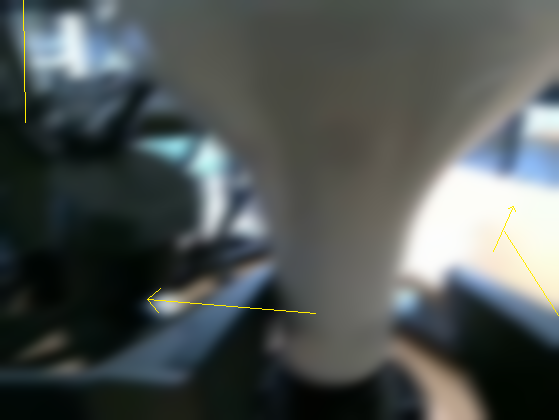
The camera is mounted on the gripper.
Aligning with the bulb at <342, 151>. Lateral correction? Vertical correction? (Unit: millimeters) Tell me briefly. Shift 7 mm left and 42 mm up.
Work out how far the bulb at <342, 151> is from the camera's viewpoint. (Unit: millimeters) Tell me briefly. 65 mm or so.
